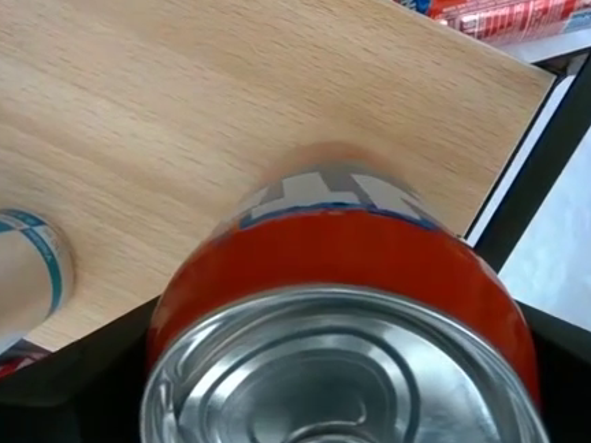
I'm trying to tell which is farther from the camera, the surface at (578, 219) or the surface at (103, 257). Answer: The surface at (578, 219).
Could you estimate how far the surface at (253, 10) is from the camera in cm? Answer: 16.1 cm.
Compared with the surface at (204, 435), is the surface at (28, 62) farther from the camera? Answer: Yes.
How far is the surface at (28, 62) located from the surface at (75, 246) in cm? Answer: 7.7 cm.
How far is the surface at (75, 246) from me, looking through this camera in cm? Answer: 19.1 cm.
So how far away from us is the surface at (272, 260) in this picture in cm? Answer: 6.6 cm.
